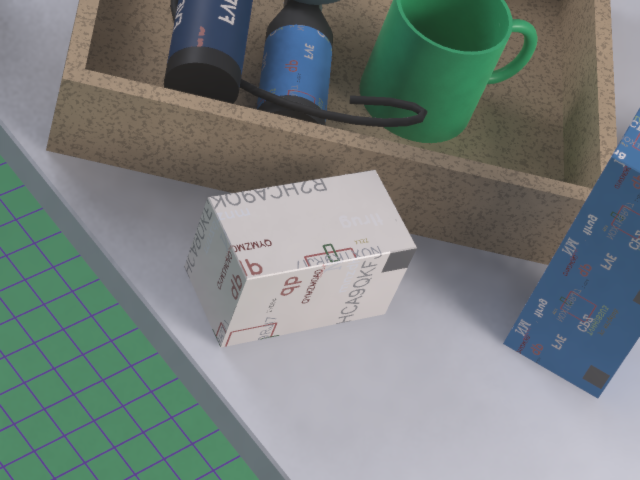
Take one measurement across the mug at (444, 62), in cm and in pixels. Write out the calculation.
Physical size ≈ 9.7 cm
Edges: (389, 10), (480, 97)
Apparent size = √((480 - 389)² + (97 - 10)²) = 126 px
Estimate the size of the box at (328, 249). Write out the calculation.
Physical size ≈ 15.2 cm
Edges: (189, 277), (408, 233)
Apparent size = √((408 - 189)² + (277 - 233)²) = 223 px
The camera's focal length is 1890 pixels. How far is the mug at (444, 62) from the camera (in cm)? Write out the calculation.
Distance from the camera = focal length · physical size / apparent size = 1890 · 9.7 / 126 = 145.5 cm
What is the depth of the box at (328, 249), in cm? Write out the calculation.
Distance from the camera = focal length · physical size / apparent size = 1890 · 15.2 / 223 = 128.8 cm
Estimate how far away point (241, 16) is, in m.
1.34
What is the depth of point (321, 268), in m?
1.23
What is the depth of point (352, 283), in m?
1.26
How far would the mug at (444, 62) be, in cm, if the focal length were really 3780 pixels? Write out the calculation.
Distance from the camera = focal length · physical size / apparent size = 3780 · 9.7 / 126 = 291.0 cm
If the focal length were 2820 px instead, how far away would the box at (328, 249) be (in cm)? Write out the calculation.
Distance from the camera = focal length · physical size / apparent size = 2820 · 15.2 / 223 = 192.2 cm
